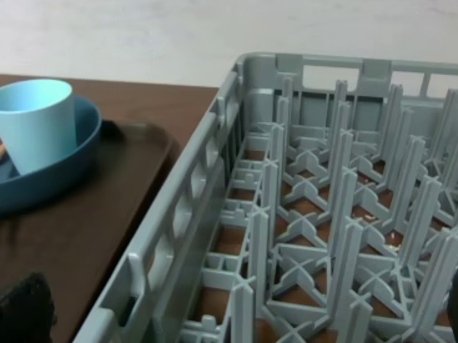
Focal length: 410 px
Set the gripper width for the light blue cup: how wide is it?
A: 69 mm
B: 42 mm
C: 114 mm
A
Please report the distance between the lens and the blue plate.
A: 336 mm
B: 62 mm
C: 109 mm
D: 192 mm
A
